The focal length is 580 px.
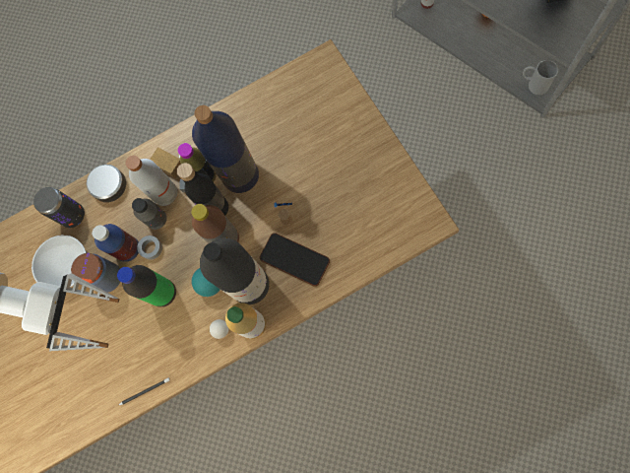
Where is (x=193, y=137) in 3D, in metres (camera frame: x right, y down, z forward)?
(-0.234, -0.190, 1.121)

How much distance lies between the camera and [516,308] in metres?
1.965

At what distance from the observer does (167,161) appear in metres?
1.344

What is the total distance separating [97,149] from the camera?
2.280 m

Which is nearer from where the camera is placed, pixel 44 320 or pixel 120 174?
pixel 44 320

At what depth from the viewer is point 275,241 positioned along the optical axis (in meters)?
1.292

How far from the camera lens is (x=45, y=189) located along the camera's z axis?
1.259m

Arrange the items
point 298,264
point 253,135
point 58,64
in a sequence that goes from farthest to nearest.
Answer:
1. point 58,64
2. point 253,135
3. point 298,264

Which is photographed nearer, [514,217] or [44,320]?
[44,320]

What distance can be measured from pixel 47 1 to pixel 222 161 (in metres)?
1.850

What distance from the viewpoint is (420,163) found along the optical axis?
2.135 meters

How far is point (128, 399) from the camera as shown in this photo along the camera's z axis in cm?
123.3

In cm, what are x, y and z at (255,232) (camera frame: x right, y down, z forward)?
(-13.4, -1.0, 131.1)

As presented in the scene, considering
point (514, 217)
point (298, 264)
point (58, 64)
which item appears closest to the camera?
point (298, 264)

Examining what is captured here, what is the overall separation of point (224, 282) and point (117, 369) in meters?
0.402

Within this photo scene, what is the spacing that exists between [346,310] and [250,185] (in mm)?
830

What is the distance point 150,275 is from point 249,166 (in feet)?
1.021

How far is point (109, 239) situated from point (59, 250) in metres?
0.202

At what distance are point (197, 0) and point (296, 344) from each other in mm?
1472

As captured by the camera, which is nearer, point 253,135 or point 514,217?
point 253,135

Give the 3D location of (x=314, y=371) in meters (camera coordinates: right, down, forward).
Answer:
(-0.002, 0.459, 1.976)

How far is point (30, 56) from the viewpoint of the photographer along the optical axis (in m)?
2.425

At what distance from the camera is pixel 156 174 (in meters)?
1.226
